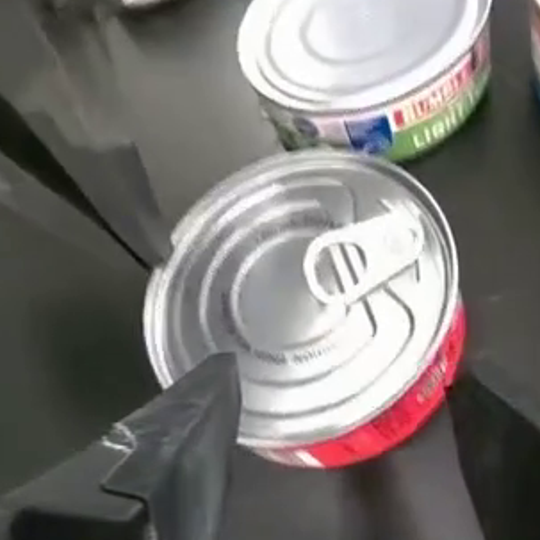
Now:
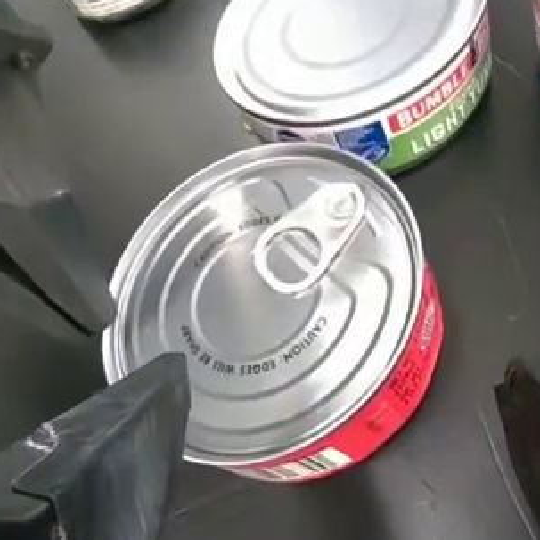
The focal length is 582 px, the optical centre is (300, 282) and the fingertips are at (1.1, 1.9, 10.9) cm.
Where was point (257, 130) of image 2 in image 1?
[274, 117]
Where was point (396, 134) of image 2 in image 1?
[400, 128]
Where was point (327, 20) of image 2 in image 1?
[343, 21]
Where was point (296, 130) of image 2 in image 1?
[311, 119]
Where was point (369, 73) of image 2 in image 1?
[379, 71]
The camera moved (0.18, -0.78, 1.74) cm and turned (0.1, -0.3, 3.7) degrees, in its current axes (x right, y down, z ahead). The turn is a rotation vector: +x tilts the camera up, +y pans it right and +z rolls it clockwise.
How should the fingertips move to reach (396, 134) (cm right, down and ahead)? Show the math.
Match in image 1: (400, 128)
Lens distortion: small
Without the rotation = (400, 128) rotated by (-0.1, 0.3, -3.7) degrees = (393, 123)
Shift in y = 123 - 134 = -11 px
Pixels from centre = 123 - 282 = -159 px
Depth = (focal length * move down - pixels from centre * move ahead) / shift = (582 * (-0.78) - (-159) * 1.74) / (-11) = (-453.96 - (-276.66)) / (-11) = -177.3 / (-11) = 16.1 cm
Right of the camera = (x - centre x) * depth / focal length = (396 - 300) * 16.1 / 582 = 2.7 cm
Down from the camera = (y - centre y) * depth / focal length = (134 - 282) * 16.1 / 582 = -4.1 cm
From the fingertips = (right, down, depth) - fingertips = (2.7, -4.1, 16.1) - (1.1, 1.9, 10.9) = (1.6, -6.0, 5.2) cm
If I closed now, would that point be between the fingertips? no
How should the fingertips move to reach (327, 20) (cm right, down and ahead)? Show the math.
Match in image 1: (343, 21)
Lens distortion: small
Without the rotation = (343, 21) rotated by (-0.1, 0.3, -3.7) degrees = (329, 20)
Shift in x = 329 - 327 = 2 px, too small to triangulate
Depth ≈ 17.6 cm
Right of the camera = (x - centre x) * depth / focal length = (327 - 300) * 17.6 / 582 = 0.8 cm
Down from the camera = (y - centre y) * depth / focal length = (20 - 282) * 17.6 / 582 = -7.9 cm
From the fingertips = (right, down, depth) - fingertips = (0.8, -7.9, 17.6) - (1.1, 1.9, 10.9) = (-0.3, -9.8, 6.7) cm
If I closed now, would that point be between the fingertips? no
